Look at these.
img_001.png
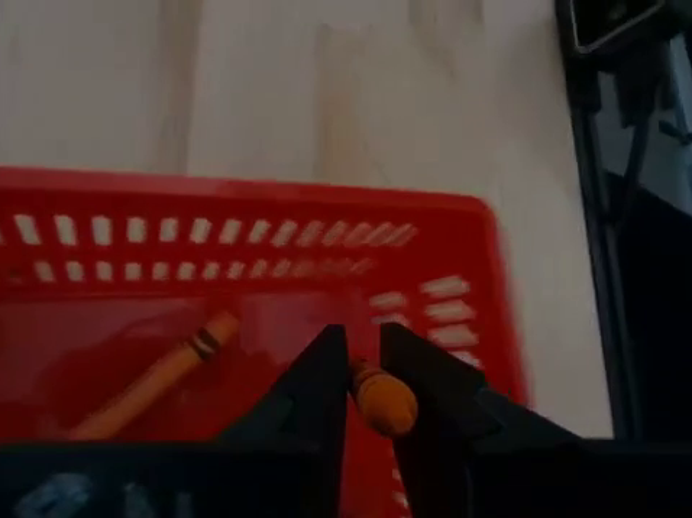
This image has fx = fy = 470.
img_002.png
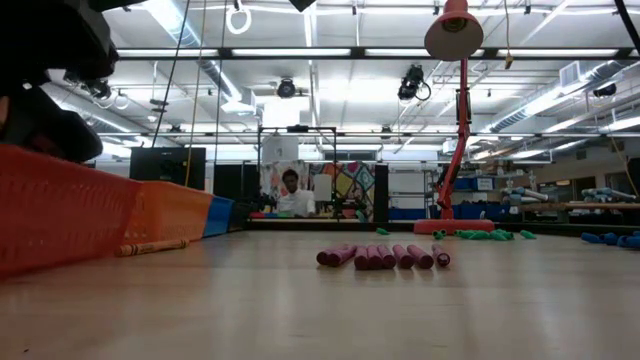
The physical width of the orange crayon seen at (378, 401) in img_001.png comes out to 1.2 cm.
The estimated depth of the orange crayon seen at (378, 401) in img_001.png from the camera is 7.3 cm.
